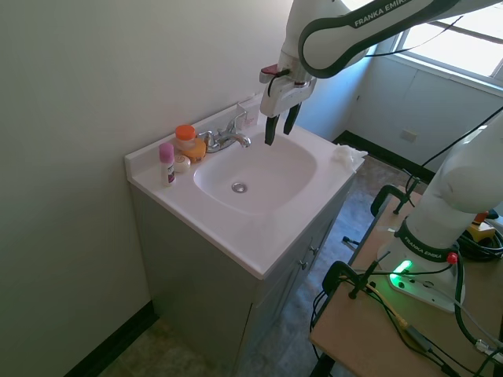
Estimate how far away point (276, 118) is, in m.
0.742
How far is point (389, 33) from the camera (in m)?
0.496
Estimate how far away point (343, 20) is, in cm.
51.6
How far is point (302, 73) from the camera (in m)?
0.681
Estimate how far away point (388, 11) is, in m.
0.482
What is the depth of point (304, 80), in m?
0.695
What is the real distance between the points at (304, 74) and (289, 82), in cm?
3.7
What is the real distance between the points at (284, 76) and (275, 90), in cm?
4.1
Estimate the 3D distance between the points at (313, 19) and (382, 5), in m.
0.161
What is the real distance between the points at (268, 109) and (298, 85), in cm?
9.5
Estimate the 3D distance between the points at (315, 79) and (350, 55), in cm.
25.6
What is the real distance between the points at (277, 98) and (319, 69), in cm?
13.5
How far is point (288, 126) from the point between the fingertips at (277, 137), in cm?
4.5
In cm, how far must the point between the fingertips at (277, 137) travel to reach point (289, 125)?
4.8
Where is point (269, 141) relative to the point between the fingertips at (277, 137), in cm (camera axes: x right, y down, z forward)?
-2.4, 1.9, -3.9
